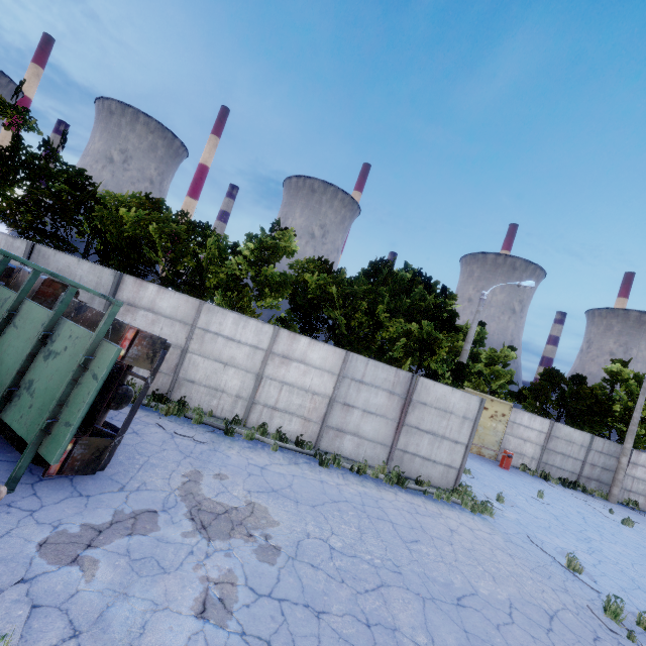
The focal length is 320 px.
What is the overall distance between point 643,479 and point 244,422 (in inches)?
1105

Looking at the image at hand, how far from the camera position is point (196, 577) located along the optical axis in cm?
469

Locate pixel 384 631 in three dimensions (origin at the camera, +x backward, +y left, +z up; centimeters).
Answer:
(-489, -93, -467)

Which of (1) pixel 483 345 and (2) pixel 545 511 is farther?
(1) pixel 483 345

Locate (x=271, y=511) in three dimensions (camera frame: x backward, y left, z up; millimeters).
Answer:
(-6969, 1122, -4061)

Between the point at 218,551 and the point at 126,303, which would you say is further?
the point at 126,303

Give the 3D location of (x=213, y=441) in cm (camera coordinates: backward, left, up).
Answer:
(-942, 319, -346)

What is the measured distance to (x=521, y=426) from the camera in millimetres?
21500

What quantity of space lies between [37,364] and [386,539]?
805cm

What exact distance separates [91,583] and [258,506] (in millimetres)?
3372

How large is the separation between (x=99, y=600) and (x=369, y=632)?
3.72 meters

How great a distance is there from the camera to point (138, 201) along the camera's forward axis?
13500mm

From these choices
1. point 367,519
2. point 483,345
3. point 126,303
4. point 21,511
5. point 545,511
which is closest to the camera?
point 21,511

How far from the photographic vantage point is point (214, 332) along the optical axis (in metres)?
11.4

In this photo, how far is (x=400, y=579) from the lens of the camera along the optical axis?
20.3ft

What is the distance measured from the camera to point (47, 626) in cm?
346

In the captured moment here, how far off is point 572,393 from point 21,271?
104ft

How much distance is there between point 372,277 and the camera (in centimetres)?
1908

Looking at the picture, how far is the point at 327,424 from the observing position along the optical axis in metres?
11.8

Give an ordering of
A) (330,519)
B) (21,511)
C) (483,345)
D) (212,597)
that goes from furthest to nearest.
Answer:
(483,345)
(330,519)
(21,511)
(212,597)

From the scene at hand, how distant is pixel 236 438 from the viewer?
10.2 metres

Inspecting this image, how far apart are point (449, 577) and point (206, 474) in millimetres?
5734
